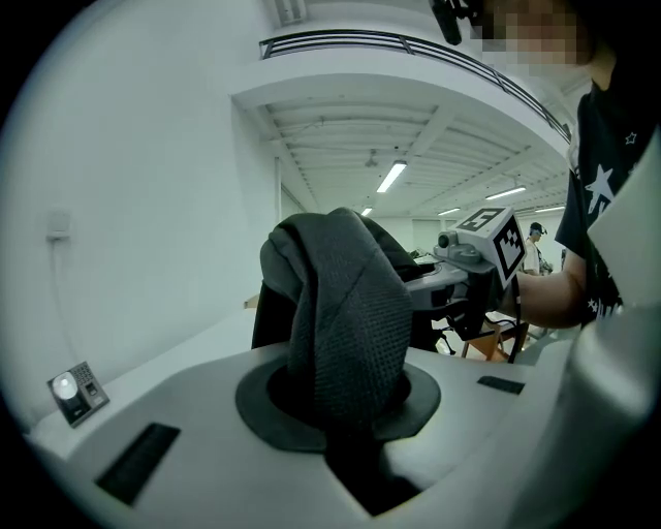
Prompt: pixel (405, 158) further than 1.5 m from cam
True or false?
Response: True

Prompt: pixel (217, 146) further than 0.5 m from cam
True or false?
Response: True

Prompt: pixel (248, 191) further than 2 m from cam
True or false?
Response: False

